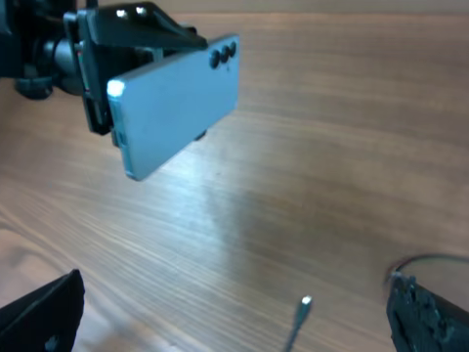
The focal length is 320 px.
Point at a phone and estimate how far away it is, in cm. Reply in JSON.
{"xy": [173, 97], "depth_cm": 22.4}
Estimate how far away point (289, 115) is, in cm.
53.8
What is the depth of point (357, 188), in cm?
45.4
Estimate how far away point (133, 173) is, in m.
0.213
